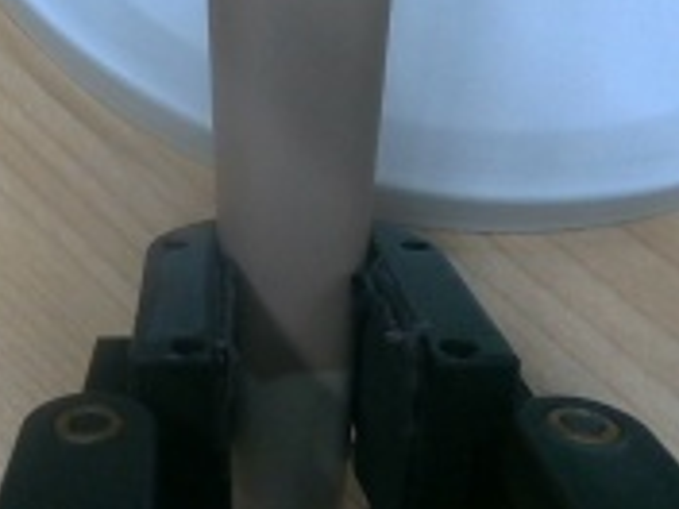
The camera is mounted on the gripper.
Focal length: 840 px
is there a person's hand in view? No, none visible
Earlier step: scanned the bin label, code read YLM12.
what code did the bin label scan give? YLM12
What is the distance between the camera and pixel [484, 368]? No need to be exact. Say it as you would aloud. Eight centimetres.
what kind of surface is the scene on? It's a light surface with a wood-grain look.
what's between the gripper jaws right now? A greyish-beige rod or handle
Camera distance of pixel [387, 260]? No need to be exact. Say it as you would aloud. Ten centimetres.
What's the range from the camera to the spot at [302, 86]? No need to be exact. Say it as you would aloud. Eight centimetres.
